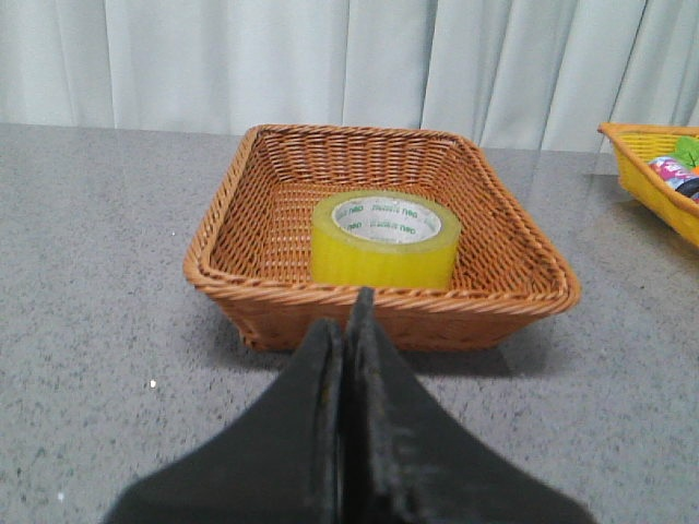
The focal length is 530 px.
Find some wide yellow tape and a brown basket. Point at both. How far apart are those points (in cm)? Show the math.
Wide yellow tape: pixel (387, 245), depth ≈ 35.7 cm
Brown basket: pixel (248, 255), depth ≈ 41.3 cm
Difference in the image plane ≈ 10.4 cm
Depth difference = 41.3 − 35.7 = 5.6 cm
Total distance = √(difference in the image plane² + depth difference²) = √(10.4² + 5.6²) = 11.8 cm
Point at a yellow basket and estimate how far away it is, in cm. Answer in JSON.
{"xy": [659, 137], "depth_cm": 65.6}
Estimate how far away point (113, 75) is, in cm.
71.4
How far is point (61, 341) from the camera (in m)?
0.347
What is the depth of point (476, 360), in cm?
35.3
